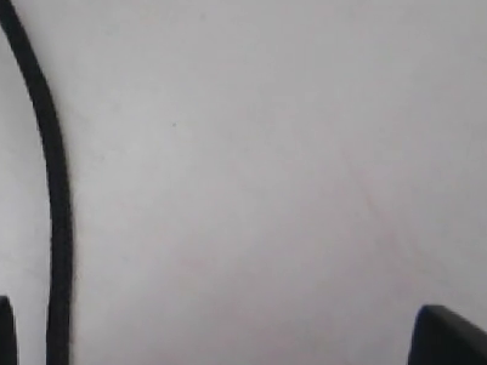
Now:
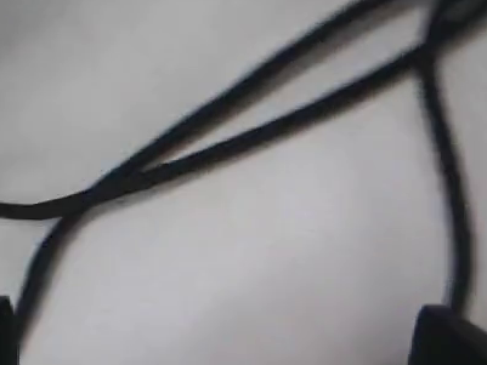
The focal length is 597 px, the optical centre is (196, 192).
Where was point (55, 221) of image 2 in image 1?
out of view
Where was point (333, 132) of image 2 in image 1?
out of view
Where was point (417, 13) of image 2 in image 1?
out of view
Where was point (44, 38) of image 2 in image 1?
out of view
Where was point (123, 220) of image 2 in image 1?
out of view
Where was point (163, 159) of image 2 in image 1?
out of view
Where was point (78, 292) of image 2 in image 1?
out of view
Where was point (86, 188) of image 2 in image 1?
out of view
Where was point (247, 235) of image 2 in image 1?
out of view
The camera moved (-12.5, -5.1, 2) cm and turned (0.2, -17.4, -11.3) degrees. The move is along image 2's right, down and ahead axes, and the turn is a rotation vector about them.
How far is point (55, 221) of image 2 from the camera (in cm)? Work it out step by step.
Same point in image 1: out of view, so can't triangulate
Depth ≈ 22.9 cm
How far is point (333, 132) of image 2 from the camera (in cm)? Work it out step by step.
Same point in image 1: out of view, so can't triangulate
Depth ≈ 21.3 cm
